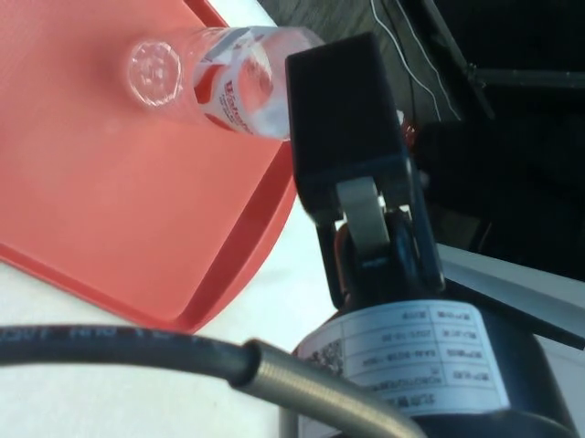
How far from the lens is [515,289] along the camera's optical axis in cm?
134.8

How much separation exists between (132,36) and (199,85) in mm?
122

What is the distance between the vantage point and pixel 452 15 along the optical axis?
1.784 meters

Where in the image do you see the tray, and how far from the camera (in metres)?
[101, 202], 0.454 metres

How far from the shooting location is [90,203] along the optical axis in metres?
0.448

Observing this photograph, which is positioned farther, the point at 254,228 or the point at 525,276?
the point at 525,276

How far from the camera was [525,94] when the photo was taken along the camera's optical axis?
1907 millimetres

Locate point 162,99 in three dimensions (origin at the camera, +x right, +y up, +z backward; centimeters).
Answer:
(-9.8, 9.6, -41.3)

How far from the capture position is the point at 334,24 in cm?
166.1

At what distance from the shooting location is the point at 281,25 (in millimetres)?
1520

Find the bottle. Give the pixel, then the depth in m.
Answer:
(229,77), 0.334 m

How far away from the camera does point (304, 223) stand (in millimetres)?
629

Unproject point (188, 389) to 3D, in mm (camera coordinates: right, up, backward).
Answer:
(-107, -163, -566)

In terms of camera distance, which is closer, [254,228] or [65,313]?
[65,313]

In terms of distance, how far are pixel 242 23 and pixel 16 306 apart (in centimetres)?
30.9

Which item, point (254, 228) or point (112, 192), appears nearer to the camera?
point (112, 192)

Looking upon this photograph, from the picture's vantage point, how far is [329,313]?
698 mm

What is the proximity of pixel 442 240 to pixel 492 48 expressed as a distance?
2.699ft

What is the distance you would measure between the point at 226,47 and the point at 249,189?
224mm
